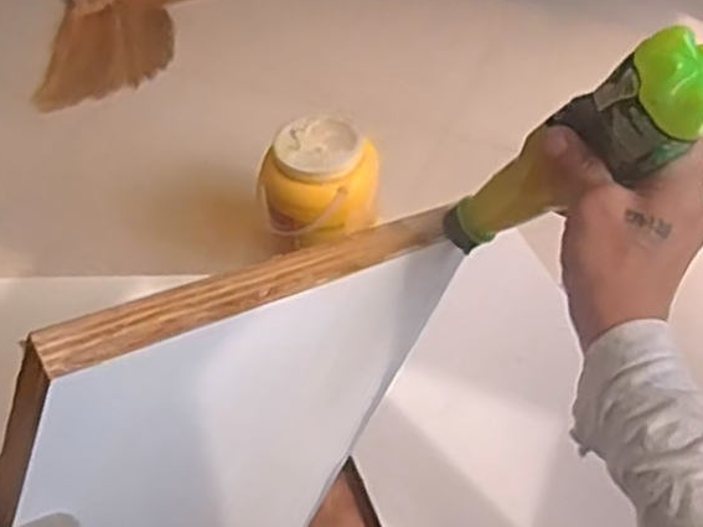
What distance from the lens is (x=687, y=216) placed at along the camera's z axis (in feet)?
1.43

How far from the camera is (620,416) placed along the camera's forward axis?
412 millimetres

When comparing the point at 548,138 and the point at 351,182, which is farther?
the point at 351,182

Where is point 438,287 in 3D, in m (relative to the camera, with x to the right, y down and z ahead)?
(0.060, 0.016, 0.604)

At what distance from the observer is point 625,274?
432mm

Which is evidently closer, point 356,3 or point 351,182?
point 351,182

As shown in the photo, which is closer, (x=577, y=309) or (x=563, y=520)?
(x=577, y=309)

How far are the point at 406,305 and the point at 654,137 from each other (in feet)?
0.69

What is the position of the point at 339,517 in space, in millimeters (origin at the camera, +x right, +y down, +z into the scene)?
(-13, 261, 902)

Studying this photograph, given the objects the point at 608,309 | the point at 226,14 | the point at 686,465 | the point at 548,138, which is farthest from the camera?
the point at 226,14

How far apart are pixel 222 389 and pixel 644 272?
0.23 metres

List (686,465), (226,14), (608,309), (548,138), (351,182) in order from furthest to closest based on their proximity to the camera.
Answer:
(226,14), (351,182), (548,138), (608,309), (686,465)

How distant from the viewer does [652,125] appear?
0.43 meters

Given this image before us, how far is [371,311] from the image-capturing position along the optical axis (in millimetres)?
545

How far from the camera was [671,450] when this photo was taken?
0.39m

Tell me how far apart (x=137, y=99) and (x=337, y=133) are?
1.888ft

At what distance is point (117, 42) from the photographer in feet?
5.50

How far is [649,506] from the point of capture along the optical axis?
1.289 feet

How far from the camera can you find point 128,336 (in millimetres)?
389

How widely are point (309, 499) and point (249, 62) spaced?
1062mm

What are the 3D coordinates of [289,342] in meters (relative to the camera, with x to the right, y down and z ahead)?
(-0.035, 0.044, 0.492)

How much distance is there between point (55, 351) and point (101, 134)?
1275mm

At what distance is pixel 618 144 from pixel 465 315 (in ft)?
2.22
